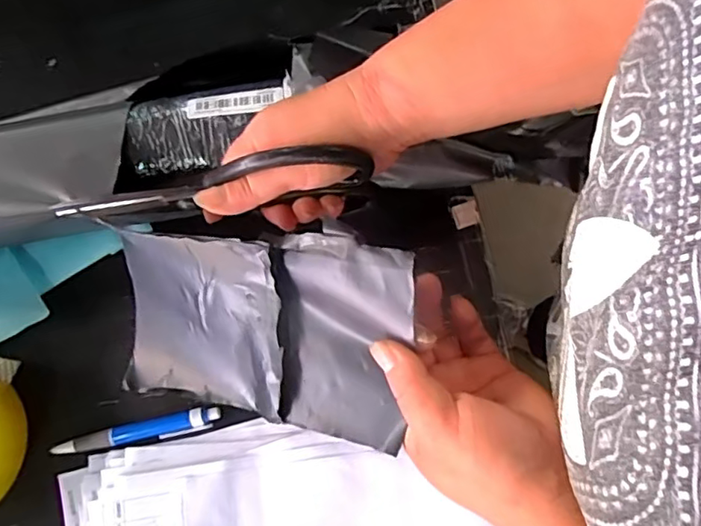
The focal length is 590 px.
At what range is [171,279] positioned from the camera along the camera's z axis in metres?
0.382

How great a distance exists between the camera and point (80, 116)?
1.465ft

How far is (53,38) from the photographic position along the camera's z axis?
0.556m

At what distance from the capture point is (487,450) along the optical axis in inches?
10.62

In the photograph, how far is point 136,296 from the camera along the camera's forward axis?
39.8cm

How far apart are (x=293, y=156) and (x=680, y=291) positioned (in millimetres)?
208

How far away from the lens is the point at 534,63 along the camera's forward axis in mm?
316

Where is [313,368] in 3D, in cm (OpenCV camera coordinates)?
(-2.1, 6.0, 33.6)

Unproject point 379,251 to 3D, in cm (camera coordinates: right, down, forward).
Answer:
(1.5, -0.6, 30.0)

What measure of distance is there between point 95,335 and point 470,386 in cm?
31.3

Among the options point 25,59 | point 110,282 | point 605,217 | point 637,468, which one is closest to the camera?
point 637,468

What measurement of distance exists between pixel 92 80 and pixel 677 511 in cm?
55.3

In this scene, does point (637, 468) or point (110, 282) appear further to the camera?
point (110, 282)

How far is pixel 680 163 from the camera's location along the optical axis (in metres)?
0.207

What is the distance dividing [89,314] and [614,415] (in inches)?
16.28

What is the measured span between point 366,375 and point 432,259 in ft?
0.588

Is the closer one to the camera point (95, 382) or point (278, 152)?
point (278, 152)

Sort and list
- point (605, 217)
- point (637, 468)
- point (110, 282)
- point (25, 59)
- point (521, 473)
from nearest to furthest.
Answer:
point (637, 468)
point (605, 217)
point (521, 473)
point (110, 282)
point (25, 59)

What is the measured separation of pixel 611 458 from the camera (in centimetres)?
20.7

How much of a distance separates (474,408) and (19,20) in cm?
54.9

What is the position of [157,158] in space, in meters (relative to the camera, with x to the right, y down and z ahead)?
(-0.137, -0.075, 0.428)

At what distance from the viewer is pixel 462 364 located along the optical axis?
33.7 cm

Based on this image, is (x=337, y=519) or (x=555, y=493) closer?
(x=555, y=493)
